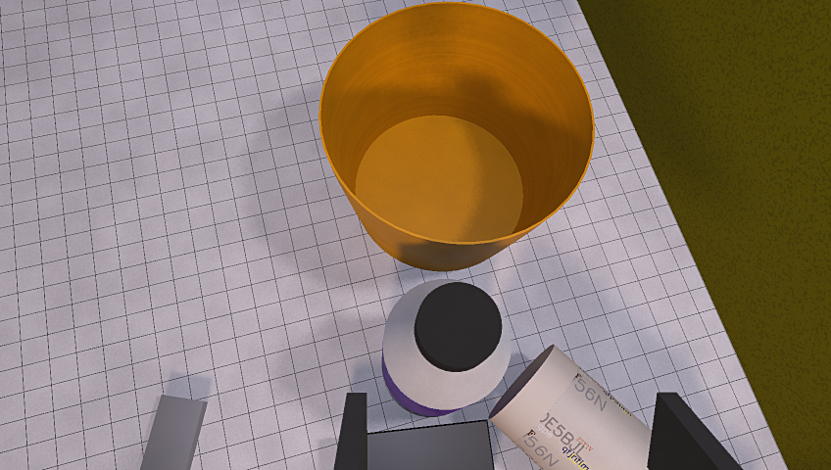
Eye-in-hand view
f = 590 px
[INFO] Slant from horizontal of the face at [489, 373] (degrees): 61°
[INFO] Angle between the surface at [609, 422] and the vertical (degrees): 71°
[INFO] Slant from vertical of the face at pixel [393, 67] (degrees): 9°
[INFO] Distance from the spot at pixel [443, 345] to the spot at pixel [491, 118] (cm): 19 cm
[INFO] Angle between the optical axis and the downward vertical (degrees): 20°
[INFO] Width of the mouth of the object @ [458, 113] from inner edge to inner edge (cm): 12 cm
